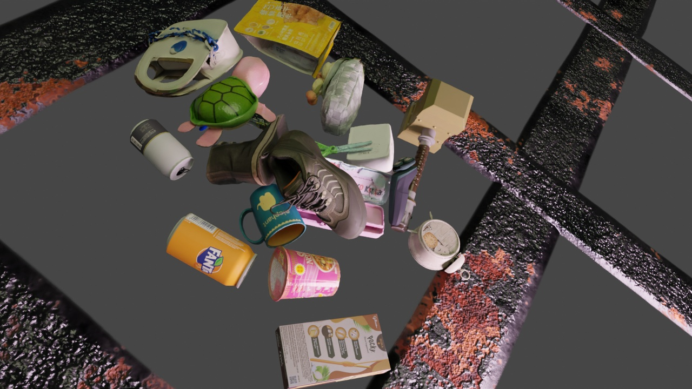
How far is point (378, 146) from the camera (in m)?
1.058
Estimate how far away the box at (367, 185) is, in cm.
102.1
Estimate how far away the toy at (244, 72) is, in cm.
99.1
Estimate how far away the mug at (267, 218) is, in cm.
93.8
